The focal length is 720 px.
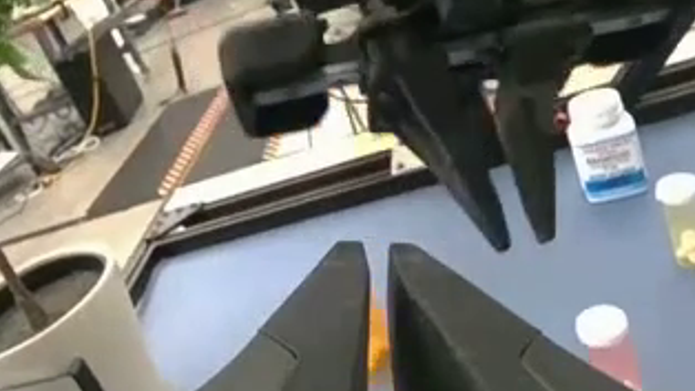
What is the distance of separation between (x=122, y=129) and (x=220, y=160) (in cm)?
142.8

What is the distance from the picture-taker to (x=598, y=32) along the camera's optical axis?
0.29 metres

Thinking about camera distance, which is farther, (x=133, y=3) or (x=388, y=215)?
(x=133, y=3)

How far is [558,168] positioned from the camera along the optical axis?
67.2 centimetres

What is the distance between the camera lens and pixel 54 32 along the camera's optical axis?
490.2 cm

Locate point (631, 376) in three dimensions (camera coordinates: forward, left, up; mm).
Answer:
(408, -156, -99)

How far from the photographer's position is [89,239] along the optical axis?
3.26m

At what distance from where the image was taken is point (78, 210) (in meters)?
3.62

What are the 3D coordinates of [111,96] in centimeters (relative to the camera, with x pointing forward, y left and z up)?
(479.3, 161.5, 68.2)

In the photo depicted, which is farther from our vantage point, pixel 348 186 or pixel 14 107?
pixel 14 107

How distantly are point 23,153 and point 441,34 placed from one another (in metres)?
4.75

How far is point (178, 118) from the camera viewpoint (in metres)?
4.42

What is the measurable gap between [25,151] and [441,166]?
4800 millimetres

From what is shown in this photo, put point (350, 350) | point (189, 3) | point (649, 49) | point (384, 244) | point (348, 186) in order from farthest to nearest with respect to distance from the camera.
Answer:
point (189, 3)
point (348, 186)
point (384, 244)
point (649, 49)
point (350, 350)

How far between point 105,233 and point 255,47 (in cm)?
320.0

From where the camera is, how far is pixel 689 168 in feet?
1.97

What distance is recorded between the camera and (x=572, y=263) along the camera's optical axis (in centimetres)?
55.0

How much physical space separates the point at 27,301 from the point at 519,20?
0.40 metres

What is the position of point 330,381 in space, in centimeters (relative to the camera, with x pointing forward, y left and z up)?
(6.5, 0.2, -1.7)

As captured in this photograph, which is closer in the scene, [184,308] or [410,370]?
[410,370]

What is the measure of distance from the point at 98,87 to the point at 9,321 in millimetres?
4567

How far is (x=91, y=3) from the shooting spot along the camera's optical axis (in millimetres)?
5010

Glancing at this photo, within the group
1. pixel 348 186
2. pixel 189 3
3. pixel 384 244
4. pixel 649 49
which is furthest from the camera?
pixel 189 3
